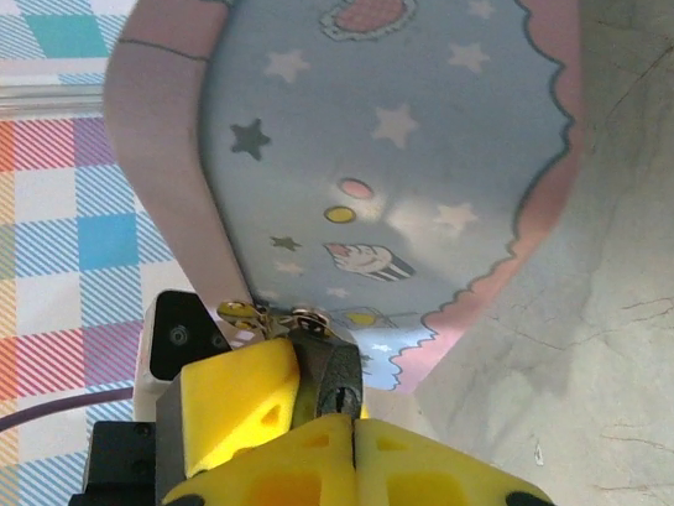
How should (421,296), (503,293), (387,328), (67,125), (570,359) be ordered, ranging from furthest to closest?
(67,125) → (503,293) → (570,359) → (387,328) → (421,296)

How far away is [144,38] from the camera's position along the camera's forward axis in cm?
7.5

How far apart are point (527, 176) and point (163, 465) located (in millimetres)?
126

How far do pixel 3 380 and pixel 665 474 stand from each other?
797mm

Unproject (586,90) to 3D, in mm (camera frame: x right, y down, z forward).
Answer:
(81, -52, 155)

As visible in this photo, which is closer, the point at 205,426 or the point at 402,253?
the point at 402,253

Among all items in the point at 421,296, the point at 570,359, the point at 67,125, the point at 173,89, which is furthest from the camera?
the point at 67,125

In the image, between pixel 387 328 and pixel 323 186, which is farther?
pixel 387 328

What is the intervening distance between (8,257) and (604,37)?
0.83m

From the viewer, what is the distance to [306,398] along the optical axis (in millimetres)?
124

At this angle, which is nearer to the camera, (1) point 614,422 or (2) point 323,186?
(2) point 323,186

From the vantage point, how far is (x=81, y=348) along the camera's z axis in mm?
717

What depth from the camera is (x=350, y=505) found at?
0.06 m

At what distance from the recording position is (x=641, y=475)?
0.494 feet

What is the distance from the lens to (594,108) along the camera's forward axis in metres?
0.15

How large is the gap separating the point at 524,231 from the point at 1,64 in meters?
0.89

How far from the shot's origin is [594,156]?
156 millimetres

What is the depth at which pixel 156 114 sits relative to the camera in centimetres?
7.6

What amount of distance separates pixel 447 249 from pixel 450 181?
1.6 cm

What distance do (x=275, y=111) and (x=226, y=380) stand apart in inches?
3.29

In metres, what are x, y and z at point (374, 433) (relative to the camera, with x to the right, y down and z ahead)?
(0.006, 0.030, 0.081)

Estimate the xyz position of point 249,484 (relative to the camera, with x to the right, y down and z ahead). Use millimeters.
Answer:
(-13, 33, 69)

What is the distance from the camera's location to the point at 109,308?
74.0cm
